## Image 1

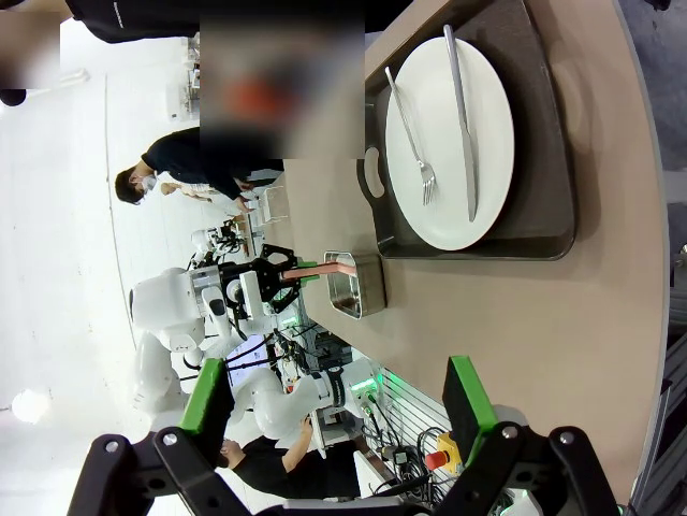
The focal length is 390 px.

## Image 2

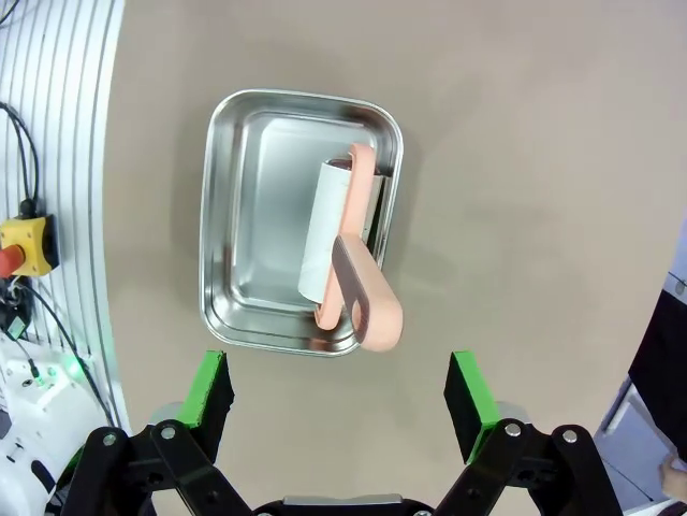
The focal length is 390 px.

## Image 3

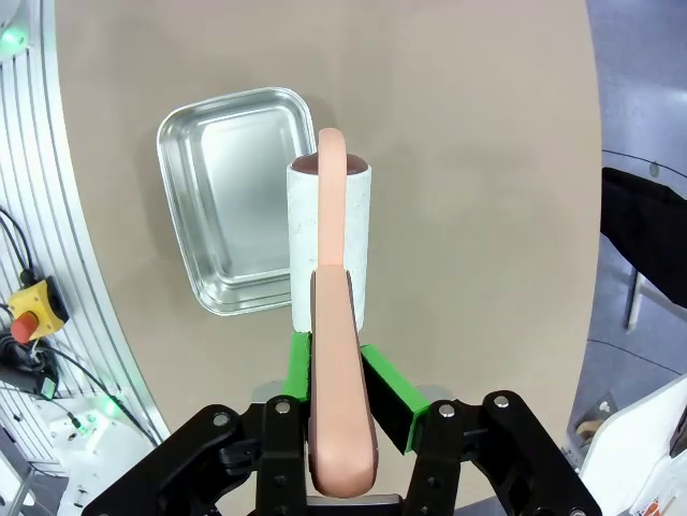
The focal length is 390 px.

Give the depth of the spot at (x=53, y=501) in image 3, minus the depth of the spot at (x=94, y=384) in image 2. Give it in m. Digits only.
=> 0.215
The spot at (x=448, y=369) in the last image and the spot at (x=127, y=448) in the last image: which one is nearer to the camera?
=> spot at (x=448, y=369) in the last image
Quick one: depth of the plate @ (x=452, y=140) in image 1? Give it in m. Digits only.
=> 0.436
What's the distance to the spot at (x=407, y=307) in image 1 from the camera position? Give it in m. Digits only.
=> 0.648
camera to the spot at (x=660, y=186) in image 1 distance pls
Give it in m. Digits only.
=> 0.224
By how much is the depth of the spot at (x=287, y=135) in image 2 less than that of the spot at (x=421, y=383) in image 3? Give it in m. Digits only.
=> 0.173
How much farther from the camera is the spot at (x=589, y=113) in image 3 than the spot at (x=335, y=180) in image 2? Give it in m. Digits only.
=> 0.119
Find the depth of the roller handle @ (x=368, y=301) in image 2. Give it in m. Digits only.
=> 0.156
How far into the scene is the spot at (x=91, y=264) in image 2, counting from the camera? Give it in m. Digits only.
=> 0.474
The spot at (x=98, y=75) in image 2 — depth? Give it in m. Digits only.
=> 0.391
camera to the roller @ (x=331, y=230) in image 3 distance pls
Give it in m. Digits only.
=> 0.170
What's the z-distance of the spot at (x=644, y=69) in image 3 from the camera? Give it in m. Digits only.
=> 1.133
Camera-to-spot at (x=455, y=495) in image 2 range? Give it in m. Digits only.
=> 0.073
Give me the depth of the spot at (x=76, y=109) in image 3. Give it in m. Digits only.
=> 0.304
